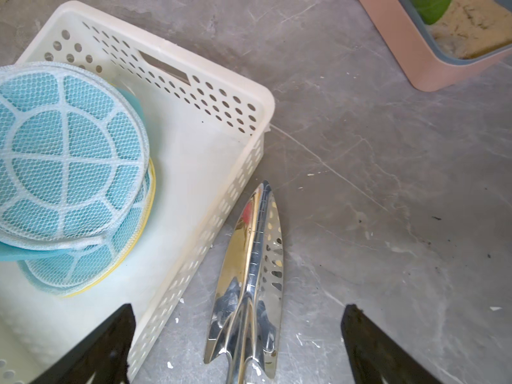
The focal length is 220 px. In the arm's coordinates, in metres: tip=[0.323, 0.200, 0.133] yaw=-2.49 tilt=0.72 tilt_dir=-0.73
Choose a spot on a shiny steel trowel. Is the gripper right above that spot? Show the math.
Shiny steel trowel: pixel (249, 266)
Going straight down, the gripper lands at: (254, 281)
Gap right in the picture ≈ -0.005 m
Gap up in the picture ≈ 0.013 m
Picture right, in the arm's axes = (cos(yaw), sin(yaw)) = (cos(-2.49), sin(-2.49)) = (-0.795, -0.606)
Picture up, in the arm's axes = (-sin(yaw), cos(yaw)) = (0.606, -0.795)
Move = gap right × picture right + gap up × picture up = -0.005 × (-0.795, -0.606) + 0.013 × (0.606, -0.795) = (0.012, -0.007) m
Target = tip + move = (0.323, 0.200) + (0.012, -0.007) = (0.335, 0.193) m
Distance to move = √(0.012² + (-0.007)²) = 0.014 m
Lined up (within 0.02 m)? 0.014 < 0.02, so yes
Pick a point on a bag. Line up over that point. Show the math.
Bag: pixel (47, 159)
Going straight down, the gripper lands at: (254, 281)
Gap right in the picture ≈ -0.205 m
Gap up in the picture ≈ 0.107 m
Picture right, in the arm's axes = (cos(yaw), sin(yaw)) = (cos(-2.49), sin(-2.49)) = (-0.795, -0.606)
Picture up, in the arm's axes = (-sin(yaw), cos(yaw)) = (0.606, -0.795)
Move = gap right × picture right + gap up × picture up = -0.205 × (-0.795, -0.606) + 0.107 × (0.606, -0.795) = (0.228, 0.039) m
Target = tip + move = (0.323, 0.200) + (0.228, 0.039) = (0.551, 0.239) m
Distance to move = √(0.228² + 0.039²) = 0.231 m
Lined up already (within 0.02 m)? 0.231 ≥ 0.02, so no
